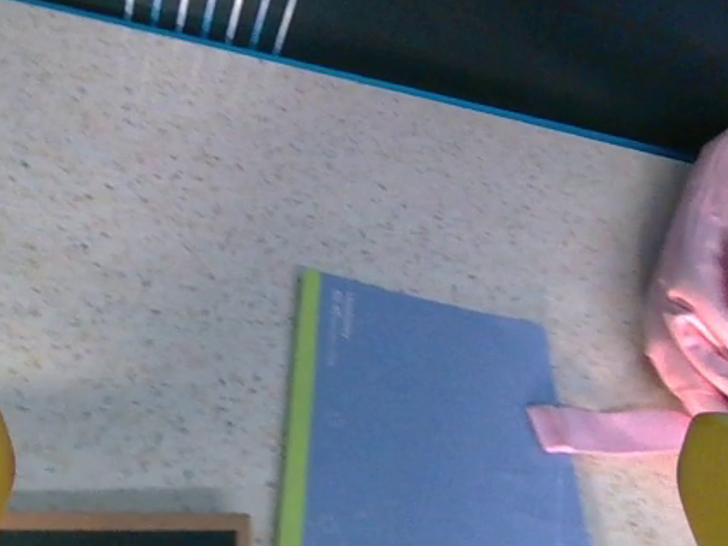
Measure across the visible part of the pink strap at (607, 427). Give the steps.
Actual span: about 2.3 cm
Opposite edges: (606, 453), (608, 412)
Apparent span = sqrt((608 - 606)^2 + (453 - 412)^2) = 41 px
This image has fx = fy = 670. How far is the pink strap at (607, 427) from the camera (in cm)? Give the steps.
Depth = focal length * actual span / apparent span = 670 * 2.3 / 41 = 37.6 cm
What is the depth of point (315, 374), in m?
0.33
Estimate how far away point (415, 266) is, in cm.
40.2
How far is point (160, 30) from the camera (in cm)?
48.1
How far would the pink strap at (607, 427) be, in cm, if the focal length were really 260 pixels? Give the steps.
Depth = focal length * actual span / apparent span = 260 * 2.3 / 41 = 14.6 cm
